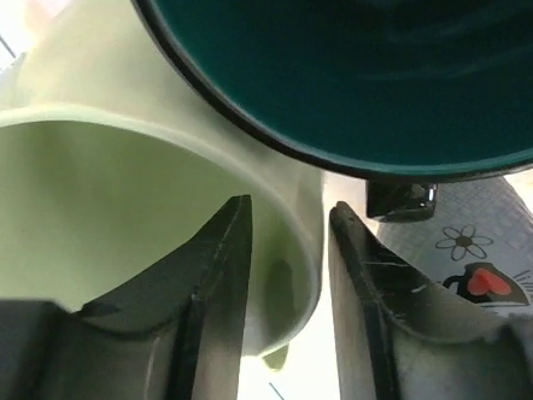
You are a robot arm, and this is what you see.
**Question:** Swiping on a touchscreen showing this image from the pale green mug at pixel 91,164 straight over to the dark green mug at pixel 432,15, would the swipe go left or right?
**Answer:** right

**Question:** The arm must reach the pale green mug at pixel 91,164, starting from the dark green mug at pixel 432,15; which direction across the image is that, right or left?
**Answer:** left

